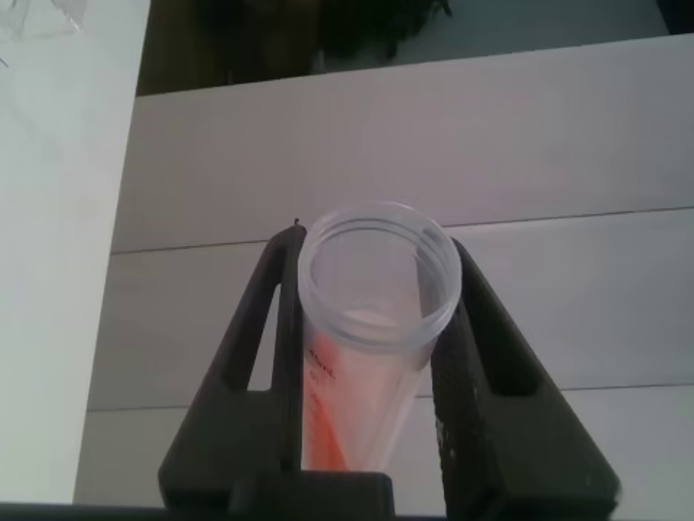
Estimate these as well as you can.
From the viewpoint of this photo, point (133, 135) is 122.6 cm away.
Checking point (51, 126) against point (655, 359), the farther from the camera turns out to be point (655, 359).
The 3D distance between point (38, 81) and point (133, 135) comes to 100.1 cm.
